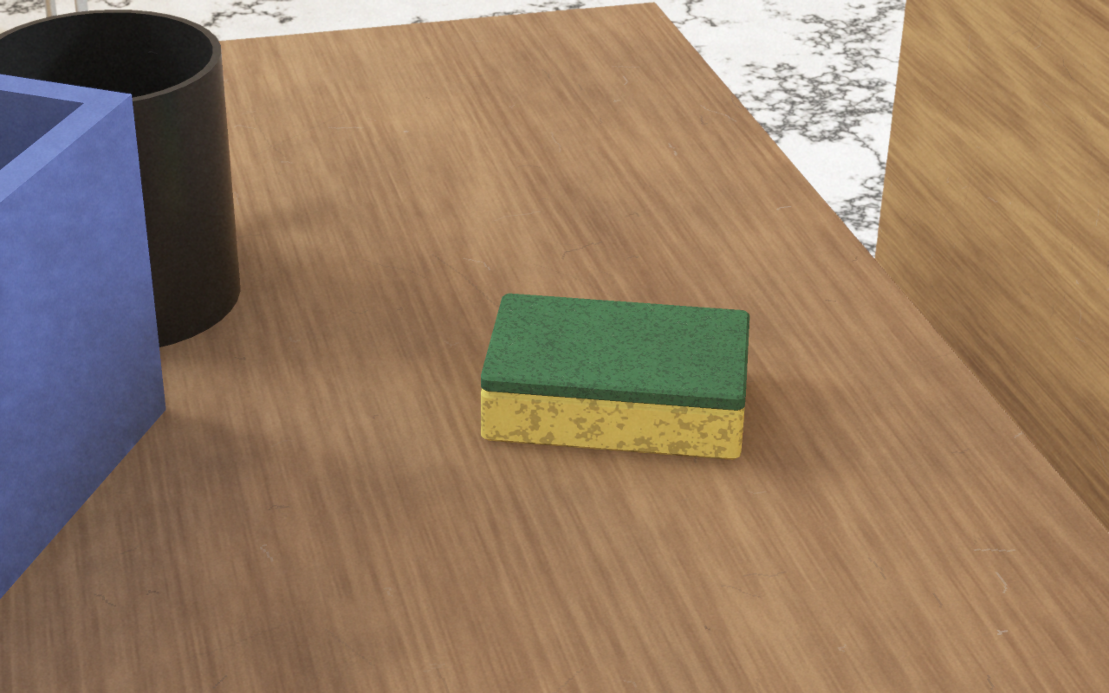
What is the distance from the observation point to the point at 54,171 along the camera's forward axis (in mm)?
562

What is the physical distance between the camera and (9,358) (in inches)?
21.87

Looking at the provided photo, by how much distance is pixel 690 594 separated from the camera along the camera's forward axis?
0.582m

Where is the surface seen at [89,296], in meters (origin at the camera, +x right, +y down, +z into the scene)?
(-0.146, -0.016, 0.596)

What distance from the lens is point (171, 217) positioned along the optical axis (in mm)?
675

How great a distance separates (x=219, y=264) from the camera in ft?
2.312

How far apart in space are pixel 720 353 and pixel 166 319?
0.668ft

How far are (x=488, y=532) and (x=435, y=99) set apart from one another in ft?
1.091

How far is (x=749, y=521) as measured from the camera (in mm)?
614

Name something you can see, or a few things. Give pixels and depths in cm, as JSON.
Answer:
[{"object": "sponge", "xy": [616, 376], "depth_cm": 63.7}]

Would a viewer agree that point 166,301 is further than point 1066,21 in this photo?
No

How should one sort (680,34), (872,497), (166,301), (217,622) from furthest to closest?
(680,34) > (166,301) > (872,497) > (217,622)

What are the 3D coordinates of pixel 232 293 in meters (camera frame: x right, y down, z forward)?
(-0.122, -0.020, 0.720)

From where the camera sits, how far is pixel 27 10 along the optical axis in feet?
8.523

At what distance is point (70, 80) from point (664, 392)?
26.6cm

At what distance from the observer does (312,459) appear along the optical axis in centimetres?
63.9

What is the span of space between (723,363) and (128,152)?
20.9cm

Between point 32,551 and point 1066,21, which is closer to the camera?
point 32,551
